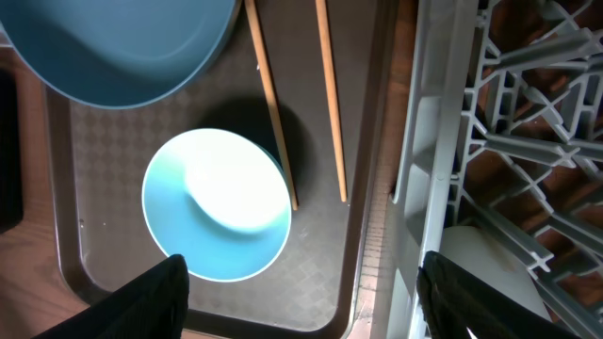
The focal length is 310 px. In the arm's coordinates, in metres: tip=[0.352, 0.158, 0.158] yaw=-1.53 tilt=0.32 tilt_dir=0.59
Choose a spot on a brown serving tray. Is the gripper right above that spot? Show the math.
Brown serving tray: pixel (294, 302)
Spot straight below the gripper: (334, 180)
Error right in the image ~ -0.035 m
Error up in the image ~ -0.119 m
Image right, in the arm's axes = (cos(yaw), sin(yaw)) = (cos(-1.53), sin(-1.53)) = (0.041, -0.999)
Image up, in the arm's axes = (-sin(yaw), cos(yaw)) = (0.999, 0.041)
Move = error right * image right + error up * image up = -0.035 * (0.041, -0.999) + (-0.119) * (0.999, 0.041) = (-0.120, 0.030) m
Goal = tip + move = (0.352, 0.158) + (-0.120, 0.030) = (0.232, 0.188) m
Length of the move = sqrt((-0.120)**2 + 0.030**2) = 0.124 m
Lined up (within 0.02 m)? 0.124 >= 0.02, so no
